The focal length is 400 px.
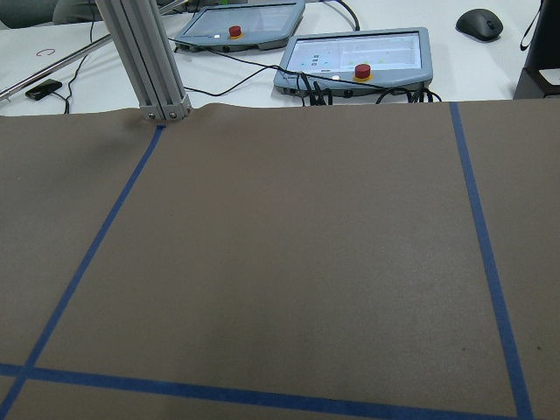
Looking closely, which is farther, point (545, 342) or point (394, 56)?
point (394, 56)

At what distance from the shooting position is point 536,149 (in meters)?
0.454

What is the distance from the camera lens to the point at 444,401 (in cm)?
28.9

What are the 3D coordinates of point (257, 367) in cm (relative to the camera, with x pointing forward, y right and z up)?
(32.4, -1.8, -12.7)

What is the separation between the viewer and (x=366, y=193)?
1.446 feet

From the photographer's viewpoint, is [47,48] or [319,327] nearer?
[319,327]

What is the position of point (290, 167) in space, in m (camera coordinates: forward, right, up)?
(0.487, 0.013, 0.049)

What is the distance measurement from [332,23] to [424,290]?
2.782 feet

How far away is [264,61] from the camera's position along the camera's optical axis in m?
0.909

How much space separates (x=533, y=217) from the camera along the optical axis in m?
0.390

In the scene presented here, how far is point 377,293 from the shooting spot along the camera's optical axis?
0.356 meters

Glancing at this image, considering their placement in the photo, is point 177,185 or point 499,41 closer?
point 177,185

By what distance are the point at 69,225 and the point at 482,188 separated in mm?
461

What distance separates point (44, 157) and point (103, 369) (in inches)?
14.39

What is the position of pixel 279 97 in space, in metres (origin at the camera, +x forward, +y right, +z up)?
(0.795, -0.001, 0.219)

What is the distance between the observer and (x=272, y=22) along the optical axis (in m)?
0.988

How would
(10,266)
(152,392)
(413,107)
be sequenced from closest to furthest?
(152,392)
(10,266)
(413,107)

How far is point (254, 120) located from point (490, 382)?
0.418 metres

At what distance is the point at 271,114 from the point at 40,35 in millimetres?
1059

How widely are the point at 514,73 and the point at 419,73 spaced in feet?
0.603

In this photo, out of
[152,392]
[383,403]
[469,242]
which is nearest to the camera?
[383,403]

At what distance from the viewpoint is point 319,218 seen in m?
0.426

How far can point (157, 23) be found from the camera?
501 millimetres
